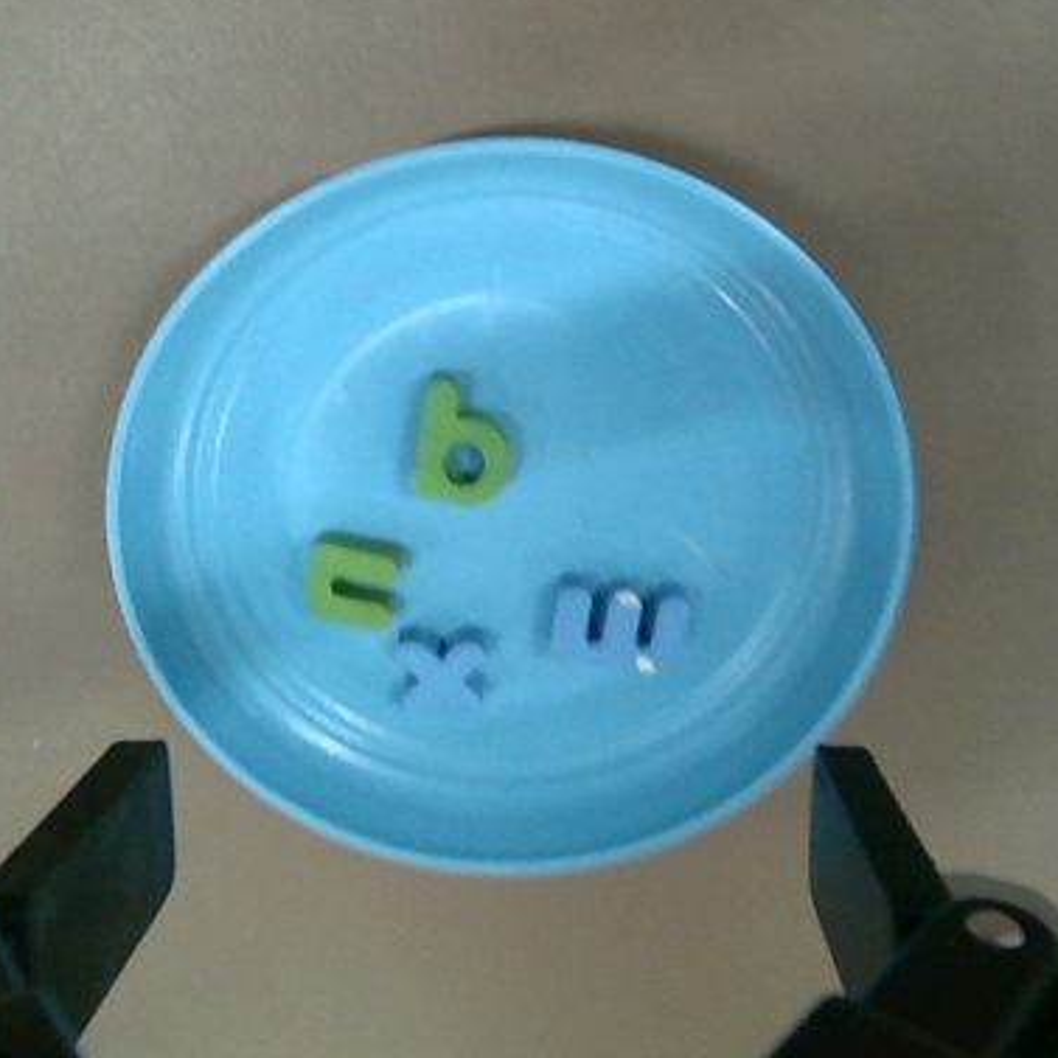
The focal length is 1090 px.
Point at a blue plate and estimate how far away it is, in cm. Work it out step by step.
Position in the image: (775, 385)
Opposite edges: (108, 505), (913, 505)
Span in the image = 913 - 108 = 805 px
Physical span: about 19.7 cm
Distance from the camera = focal length * physical span / span in the image = 1090 * 19.7 / 805 = 26.7 cm
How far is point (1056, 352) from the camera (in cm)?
29.2
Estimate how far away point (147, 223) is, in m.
0.267
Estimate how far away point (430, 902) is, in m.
0.337
